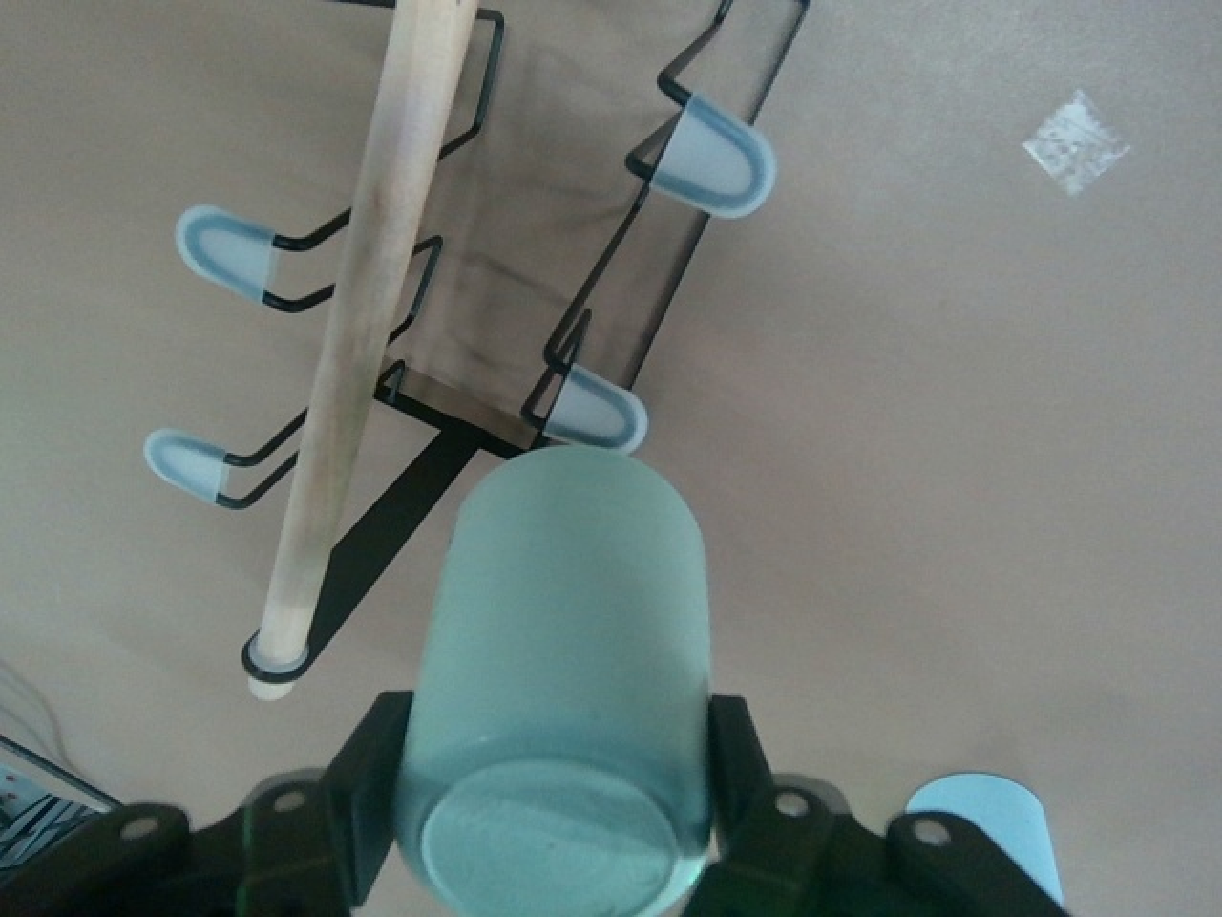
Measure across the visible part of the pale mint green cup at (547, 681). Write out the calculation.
True size ≈ 5.7 cm
Endpoints: (419, 681), (709, 681)
Apparent size = 709 − 419 = 290 px
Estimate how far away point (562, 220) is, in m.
0.313
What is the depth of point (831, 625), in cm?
38.6
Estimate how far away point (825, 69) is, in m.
0.271
